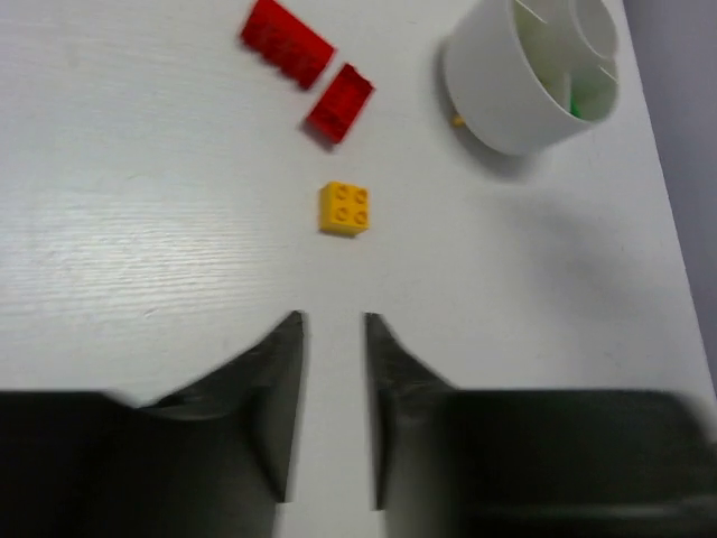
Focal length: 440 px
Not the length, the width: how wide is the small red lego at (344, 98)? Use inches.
1.1
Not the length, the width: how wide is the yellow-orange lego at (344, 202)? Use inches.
1.3
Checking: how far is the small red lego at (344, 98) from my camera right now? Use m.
0.333
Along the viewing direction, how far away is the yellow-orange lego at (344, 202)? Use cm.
31.6
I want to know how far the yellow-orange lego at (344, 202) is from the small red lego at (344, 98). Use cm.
8.4
